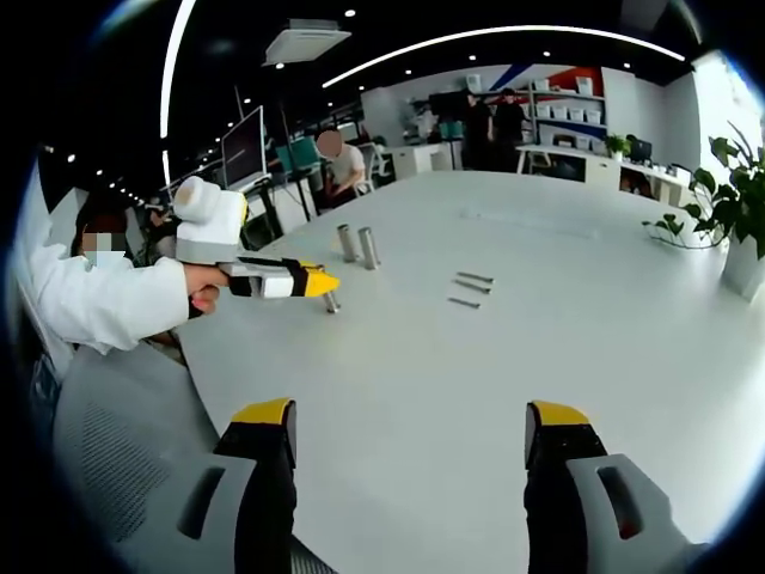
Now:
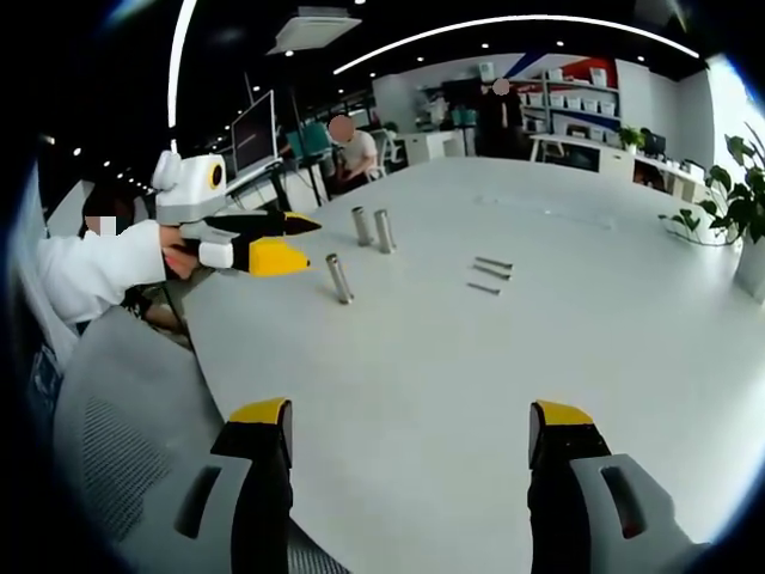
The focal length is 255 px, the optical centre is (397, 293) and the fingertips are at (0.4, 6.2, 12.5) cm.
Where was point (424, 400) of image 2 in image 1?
[411, 409]
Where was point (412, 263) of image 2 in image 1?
[397, 279]
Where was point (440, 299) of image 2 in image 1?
[423, 313]
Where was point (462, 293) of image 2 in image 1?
[445, 307]
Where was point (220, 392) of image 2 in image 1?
[211, 405]
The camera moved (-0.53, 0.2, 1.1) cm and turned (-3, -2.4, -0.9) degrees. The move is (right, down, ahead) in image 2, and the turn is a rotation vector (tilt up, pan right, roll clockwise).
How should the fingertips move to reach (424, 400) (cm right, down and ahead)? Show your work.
Same point in image 1: (411, 409)
Lens distortion: small
Without the rotation = (411, 409) rotated by (3, 2.4, 0.9) degrees = (420, 394)
Parallax in y = 394 - 400 = -6 px, too small to triangulate
Depth by eye ≈ 18.5 cm
Right of the camera ≈ 2.1 cm
Down from the camera ≈ 8.3 cm
From the fingertips = (right, down, depth) - fingertips = (2.1, 8.3, 18.5) - (0.4, 6.2, 12.5) = (1.7, 2.1, 6.0) cm
Would the fingertips close on that exact spot? no
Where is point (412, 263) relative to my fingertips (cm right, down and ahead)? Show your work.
Same point in image 1: (397, 279)
Lens distortion: small
Without the rotation = (397, 279) rotated by (3, 2.4, 0.9) degrees = (408, 266)
Parallax in x = 408 - 412 = -4 px, too small to triangulate
Depth by eye ≈ 34.5 cm
Right of the camera = (x - centre x) · depth / focal length = (412 - 397) · 34.5 / 255 = 2.0 cm
Down from the camera = (y - centre y) · depth / focal length = (263 - 293) · 34.5 / 255 = -4.1 cm
From the fingertips = (right, down, depth) - fingertips = (2.0, -4.1, 34.5) - (0.4, 6.2, 12.5) = (1.6, -10.3, 22.0) cm
Would the fingertips close on that exact spot? no
